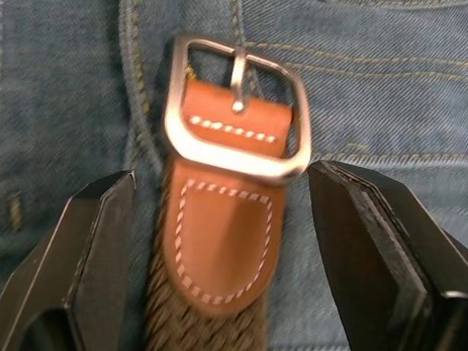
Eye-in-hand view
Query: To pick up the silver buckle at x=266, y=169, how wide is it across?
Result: Roughly 4.4 cm.
